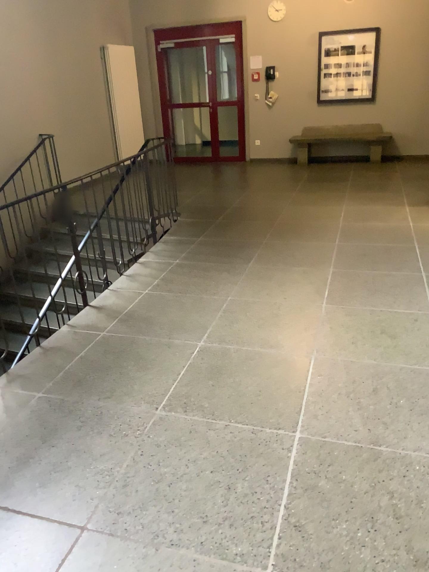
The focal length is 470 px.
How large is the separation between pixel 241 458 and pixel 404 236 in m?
3.27

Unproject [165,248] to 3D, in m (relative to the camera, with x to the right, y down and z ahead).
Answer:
(-0.48, -0.31, 4.67)

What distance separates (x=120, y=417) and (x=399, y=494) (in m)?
1.28

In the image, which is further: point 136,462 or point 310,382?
point 310,382

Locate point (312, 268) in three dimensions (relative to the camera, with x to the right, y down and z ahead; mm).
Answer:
(826, -97, 3939)

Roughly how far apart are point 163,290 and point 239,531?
2238 mm

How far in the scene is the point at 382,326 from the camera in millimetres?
3000

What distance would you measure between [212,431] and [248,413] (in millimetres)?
208

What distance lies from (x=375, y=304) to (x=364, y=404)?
1.17m

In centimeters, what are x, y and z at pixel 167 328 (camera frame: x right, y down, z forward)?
(-30, 32, 314)

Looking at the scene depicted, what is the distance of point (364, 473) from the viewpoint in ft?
6.22

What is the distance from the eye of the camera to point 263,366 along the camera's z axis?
266cm

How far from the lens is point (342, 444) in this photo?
2.05 meters

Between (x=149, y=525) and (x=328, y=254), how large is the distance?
299 cm

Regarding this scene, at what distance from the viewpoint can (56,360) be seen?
284cm

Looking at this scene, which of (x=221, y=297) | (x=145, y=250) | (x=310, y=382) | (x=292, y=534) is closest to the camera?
(x=292, y=534)

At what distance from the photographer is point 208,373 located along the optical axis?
104 inches

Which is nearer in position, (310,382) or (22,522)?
(22,522)

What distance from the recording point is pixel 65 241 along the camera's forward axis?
3.15m

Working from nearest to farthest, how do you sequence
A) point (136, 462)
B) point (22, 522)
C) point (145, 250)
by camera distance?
point (22, 522) → point (136, 462) → point (145, 250)

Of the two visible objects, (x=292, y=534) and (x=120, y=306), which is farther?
(x=120, y=306)

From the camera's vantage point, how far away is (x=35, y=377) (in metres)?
2.67

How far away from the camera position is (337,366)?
2.61m
